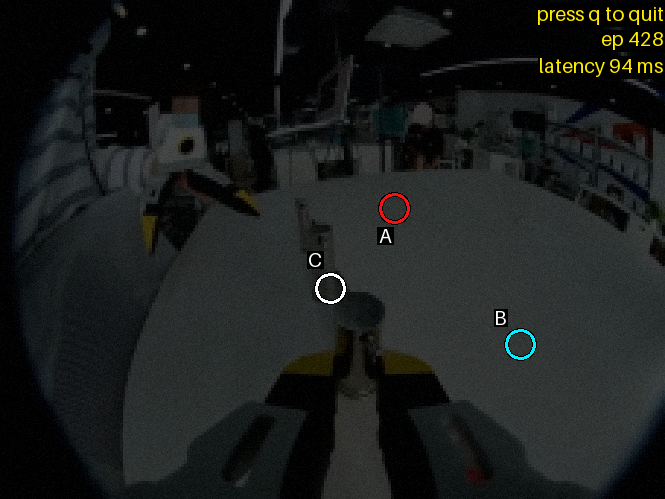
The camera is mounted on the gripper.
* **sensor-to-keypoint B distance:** 12.2 centimetres
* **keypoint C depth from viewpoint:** 17.9 centimetres
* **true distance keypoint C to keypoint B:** 16.3 centimetres
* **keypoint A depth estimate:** 37.6 centimetres
